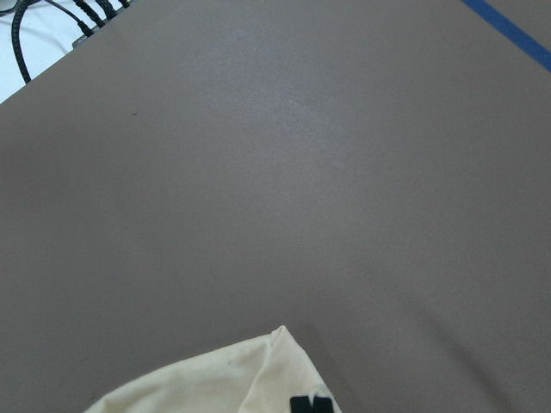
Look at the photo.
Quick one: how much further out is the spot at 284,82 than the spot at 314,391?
about 6.2 centimeters
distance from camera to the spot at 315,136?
about 24.4 centimeters
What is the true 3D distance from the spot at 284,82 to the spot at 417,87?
about 8.2 centimeters
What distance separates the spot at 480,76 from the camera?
about 23.7 centimeters
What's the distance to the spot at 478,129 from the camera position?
about 22.9 centimeters
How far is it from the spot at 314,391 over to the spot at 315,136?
about 14.2 centimeters
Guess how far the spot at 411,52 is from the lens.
about 24.9 centimeters
